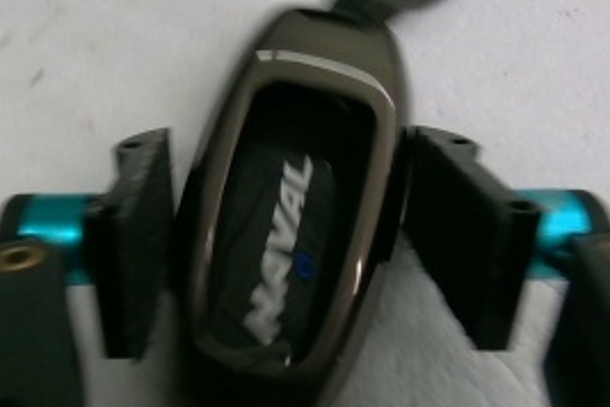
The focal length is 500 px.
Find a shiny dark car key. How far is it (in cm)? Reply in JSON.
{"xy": [289, 211], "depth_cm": 9.2}
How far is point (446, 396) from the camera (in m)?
0.096
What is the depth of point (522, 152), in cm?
11.4
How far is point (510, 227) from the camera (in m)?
0.069
